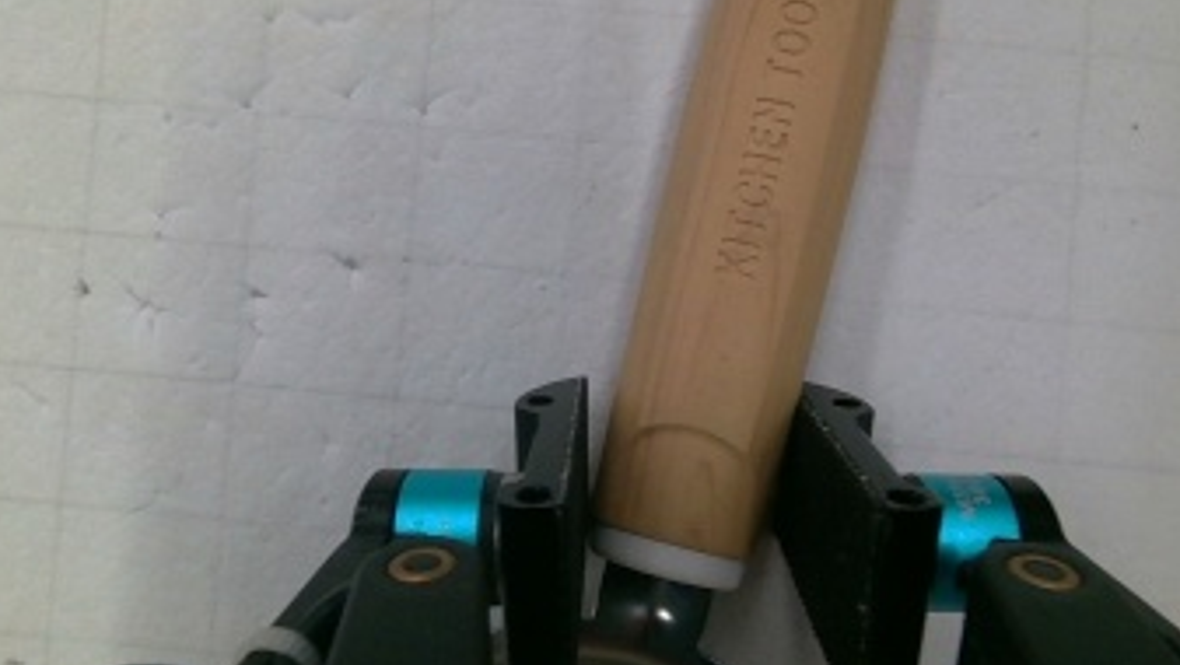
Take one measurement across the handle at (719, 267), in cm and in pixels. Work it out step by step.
Real size ~ 2.2 cm
Endpoints: (652, 251), (822, 293)
Size in pixels = sqrt((822 - 652)**2 + (293 - 251)**2) = 175 px
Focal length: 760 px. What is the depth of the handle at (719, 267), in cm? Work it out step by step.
Distance from the camera = focal length * real size / size in pixels = 760 * 2.2 / 175 = 9.6 cm
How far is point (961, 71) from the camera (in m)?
0.110
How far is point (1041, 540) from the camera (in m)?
0.071
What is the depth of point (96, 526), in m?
0.109
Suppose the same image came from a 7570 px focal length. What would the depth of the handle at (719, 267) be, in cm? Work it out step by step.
Distance from the camera = focal length * real size / size in pixels = 7570 * 2.2 / 175 = 95.2 cm
